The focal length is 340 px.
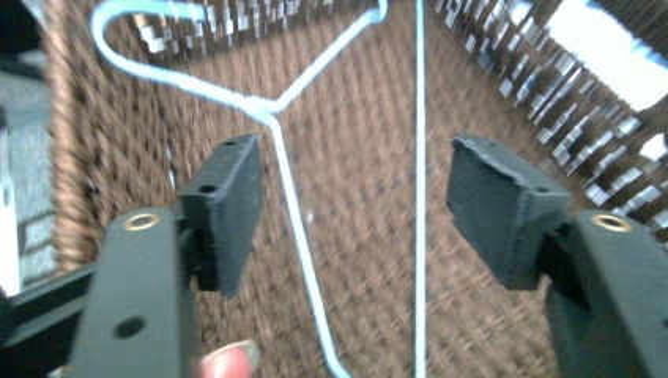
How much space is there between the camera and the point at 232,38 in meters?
0.287

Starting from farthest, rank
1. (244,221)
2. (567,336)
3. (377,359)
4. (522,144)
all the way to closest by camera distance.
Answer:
(522,144)
(377,359)
(244,221)
(567,336)

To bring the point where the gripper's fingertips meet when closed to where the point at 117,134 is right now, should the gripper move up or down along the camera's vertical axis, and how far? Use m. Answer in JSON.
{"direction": "up", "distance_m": 0.019}

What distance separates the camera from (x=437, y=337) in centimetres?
18.6

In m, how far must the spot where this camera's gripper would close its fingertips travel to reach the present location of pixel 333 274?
0.108

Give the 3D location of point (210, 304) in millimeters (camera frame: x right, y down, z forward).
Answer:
(-70, 65, 192)

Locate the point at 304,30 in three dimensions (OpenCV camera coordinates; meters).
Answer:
(-0.025, -0.136, 0.293)

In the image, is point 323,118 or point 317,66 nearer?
point 323,118

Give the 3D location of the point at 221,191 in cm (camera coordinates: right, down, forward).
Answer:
(-2.6, 0.0, 7.9)

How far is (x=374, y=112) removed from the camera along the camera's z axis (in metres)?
0.255

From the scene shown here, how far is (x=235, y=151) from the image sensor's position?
0.325 feet

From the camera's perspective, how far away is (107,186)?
120mm

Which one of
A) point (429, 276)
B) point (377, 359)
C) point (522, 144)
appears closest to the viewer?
point (377, 359)

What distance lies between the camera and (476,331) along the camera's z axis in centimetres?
18.7

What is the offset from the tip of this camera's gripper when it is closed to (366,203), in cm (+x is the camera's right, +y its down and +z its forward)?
(1.6, 1.4, 11.4)

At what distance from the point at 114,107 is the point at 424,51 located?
231mm

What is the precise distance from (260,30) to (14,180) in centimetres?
110.0

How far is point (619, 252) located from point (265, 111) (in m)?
0.230

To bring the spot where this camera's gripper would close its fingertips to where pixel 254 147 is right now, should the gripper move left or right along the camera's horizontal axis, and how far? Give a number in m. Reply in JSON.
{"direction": "left", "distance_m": 0.030}

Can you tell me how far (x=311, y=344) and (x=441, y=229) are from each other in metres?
0.104

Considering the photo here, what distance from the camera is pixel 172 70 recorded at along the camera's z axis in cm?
27.3

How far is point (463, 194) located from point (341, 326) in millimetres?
116

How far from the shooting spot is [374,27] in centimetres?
29.5

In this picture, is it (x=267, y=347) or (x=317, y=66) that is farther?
(x=317, y=66)

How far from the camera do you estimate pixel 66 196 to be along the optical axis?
0.096 m

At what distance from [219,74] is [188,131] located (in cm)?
5.7
